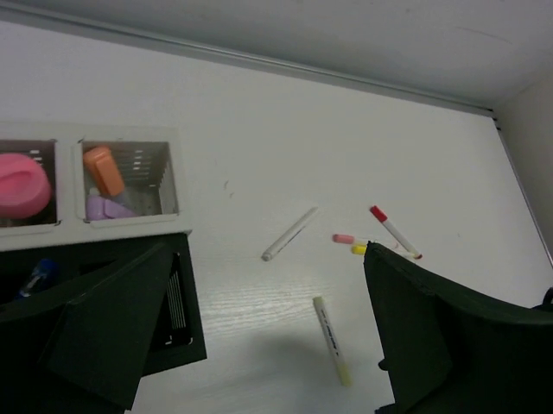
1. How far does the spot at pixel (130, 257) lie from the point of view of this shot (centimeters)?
12.1 cm.
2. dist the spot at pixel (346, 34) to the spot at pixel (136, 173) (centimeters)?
47.8 cm.
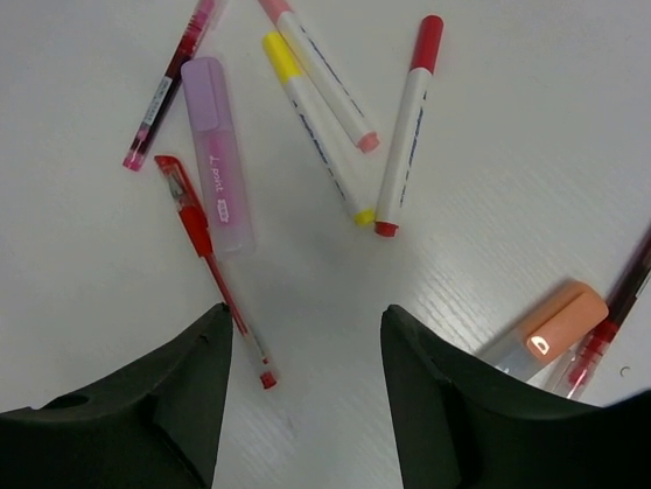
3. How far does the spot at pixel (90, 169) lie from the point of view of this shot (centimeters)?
27.9 cm.
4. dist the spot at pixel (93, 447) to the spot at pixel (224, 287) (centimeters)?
21.1 cm.
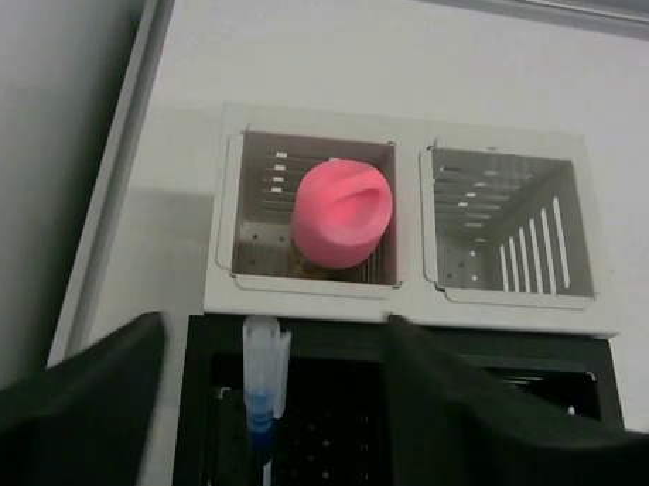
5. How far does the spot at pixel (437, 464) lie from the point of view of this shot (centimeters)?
9.6 cm.
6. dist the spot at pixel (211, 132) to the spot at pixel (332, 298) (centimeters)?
22.3 cm.
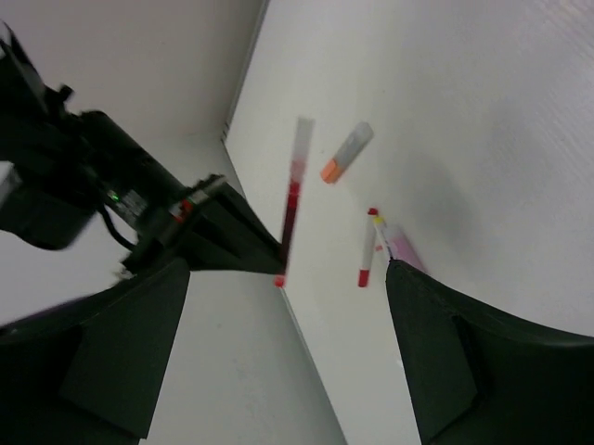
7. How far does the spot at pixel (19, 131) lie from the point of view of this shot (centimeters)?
24.6 cm.
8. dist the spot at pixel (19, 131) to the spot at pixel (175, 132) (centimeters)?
72.9 cm.
